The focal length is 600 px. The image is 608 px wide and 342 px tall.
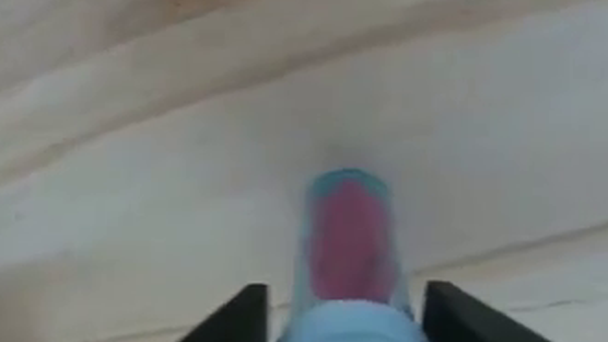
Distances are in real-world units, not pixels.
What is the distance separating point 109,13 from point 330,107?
53mm

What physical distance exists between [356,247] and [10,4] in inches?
3.58

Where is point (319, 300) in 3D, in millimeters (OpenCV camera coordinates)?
(2, 21, 94)

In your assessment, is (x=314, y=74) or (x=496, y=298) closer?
(x=314, y=74)

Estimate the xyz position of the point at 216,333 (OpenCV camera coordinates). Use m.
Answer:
(-0.012, 0.023, 0.081)

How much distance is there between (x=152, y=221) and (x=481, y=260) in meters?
0.086

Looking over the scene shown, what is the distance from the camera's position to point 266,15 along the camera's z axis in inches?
5.14

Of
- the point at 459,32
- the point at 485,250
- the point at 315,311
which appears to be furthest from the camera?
the point at 485,250

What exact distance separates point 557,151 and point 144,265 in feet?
0.355

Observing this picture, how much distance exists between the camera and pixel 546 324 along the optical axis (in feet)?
0.546

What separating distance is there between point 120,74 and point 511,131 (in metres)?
0.091

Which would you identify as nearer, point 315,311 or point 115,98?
point 315,311

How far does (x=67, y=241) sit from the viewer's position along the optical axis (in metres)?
0.156

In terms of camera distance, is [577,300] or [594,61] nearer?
[594,61]

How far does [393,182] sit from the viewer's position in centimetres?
14.8

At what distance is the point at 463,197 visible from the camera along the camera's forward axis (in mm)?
149

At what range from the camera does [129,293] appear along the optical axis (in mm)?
163

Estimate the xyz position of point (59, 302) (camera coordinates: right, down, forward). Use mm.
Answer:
(-69, 37, 165)

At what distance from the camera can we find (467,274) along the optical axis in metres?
0.159

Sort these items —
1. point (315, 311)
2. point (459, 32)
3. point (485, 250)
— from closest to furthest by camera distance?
point (315, 311) → point (459, 32) → point (485, 250)

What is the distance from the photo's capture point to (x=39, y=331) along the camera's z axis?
170mm

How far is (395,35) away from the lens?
0.433 ft

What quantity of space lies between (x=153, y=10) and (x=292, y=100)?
0.036m
